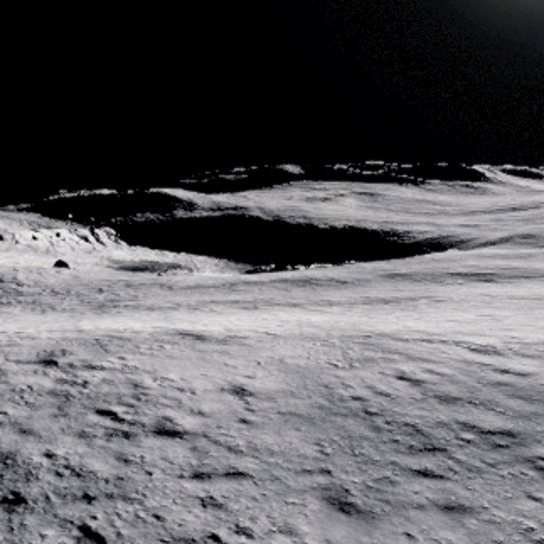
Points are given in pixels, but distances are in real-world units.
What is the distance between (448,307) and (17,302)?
136 feet

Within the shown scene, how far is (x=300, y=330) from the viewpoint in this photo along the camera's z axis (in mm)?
24661

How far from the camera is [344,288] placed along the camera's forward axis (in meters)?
51.0

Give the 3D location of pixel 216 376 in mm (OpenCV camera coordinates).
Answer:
(-1728, 3307, 16388)

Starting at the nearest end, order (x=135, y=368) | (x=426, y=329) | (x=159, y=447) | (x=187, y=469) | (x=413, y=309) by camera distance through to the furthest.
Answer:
(x=187, y=469) → (x=159, y=447) → (x=135, y=368) → (x=426, y=329) → (x=413, y=309)

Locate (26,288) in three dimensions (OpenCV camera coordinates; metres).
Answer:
(-28.40, 2.29, 61.70)

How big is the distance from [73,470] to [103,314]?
31.1 metres

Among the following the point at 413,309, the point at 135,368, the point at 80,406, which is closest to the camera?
the point at 80,406

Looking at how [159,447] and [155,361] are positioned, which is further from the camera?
[155,361]

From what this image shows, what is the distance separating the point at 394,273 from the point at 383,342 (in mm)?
39678

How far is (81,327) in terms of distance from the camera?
29.5 metres

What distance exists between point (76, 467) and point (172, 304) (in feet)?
116

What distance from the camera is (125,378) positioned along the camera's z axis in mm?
16542

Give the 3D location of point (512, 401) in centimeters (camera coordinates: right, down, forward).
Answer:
(597, 330, 1328)

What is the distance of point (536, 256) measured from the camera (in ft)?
214

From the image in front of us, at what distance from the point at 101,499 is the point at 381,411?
267 inches

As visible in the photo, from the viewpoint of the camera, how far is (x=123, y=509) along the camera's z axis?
9.14m

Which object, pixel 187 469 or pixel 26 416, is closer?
pixel 187 469

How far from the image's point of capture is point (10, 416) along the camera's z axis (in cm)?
1353

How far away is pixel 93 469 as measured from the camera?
34.9 ft

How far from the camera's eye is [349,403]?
13.6 metres

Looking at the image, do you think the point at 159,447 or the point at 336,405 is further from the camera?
the point at 336,405

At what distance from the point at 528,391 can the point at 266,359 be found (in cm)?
815
